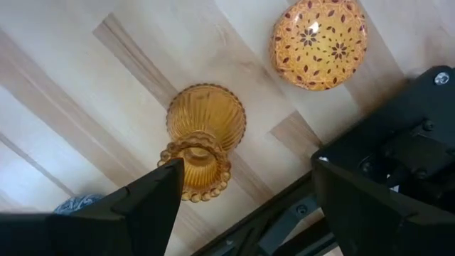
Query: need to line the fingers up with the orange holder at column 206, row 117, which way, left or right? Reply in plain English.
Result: The side of the gripper that the orange holder at column 206, row 117 is on is the left.
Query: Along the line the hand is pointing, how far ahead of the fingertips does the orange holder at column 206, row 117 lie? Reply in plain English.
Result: Only counting the approach direction, the orange holder at column 206, row 117 is forward of the fingertip plane by 2.3in.
